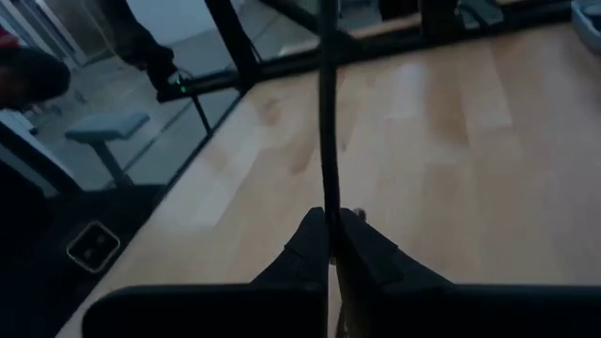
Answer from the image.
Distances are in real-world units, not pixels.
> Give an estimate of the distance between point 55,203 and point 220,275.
77.6 centimeters.
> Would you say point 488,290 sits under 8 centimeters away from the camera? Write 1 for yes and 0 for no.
1
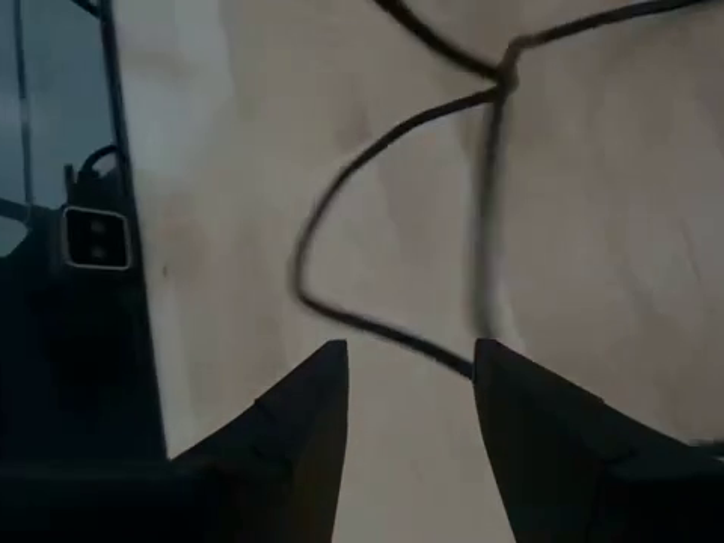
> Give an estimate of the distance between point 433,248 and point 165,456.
22.5 centimeters.
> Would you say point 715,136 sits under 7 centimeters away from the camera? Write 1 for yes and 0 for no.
0
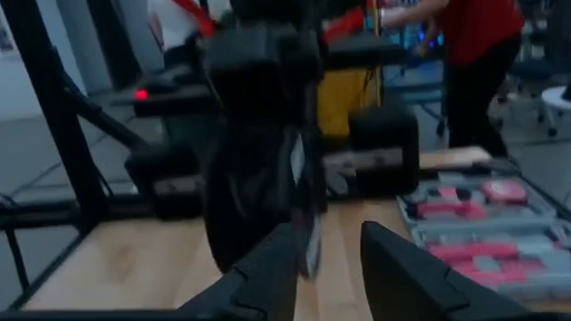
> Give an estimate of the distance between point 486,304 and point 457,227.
45.9 centimeters.
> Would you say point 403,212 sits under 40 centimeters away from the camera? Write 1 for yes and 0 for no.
0
